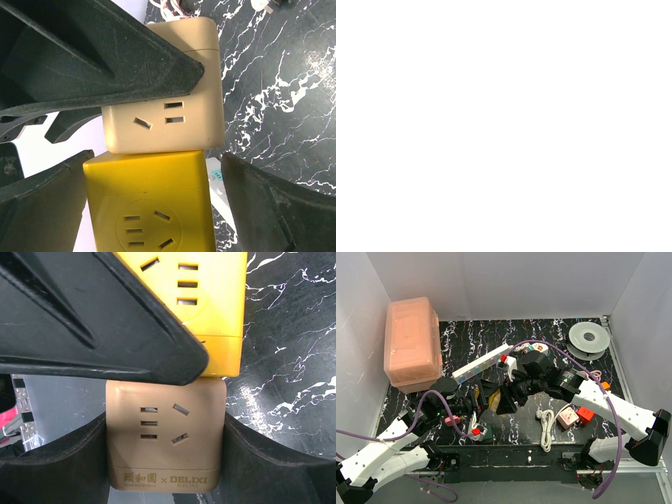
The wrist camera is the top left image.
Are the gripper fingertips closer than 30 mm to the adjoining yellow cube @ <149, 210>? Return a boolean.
false
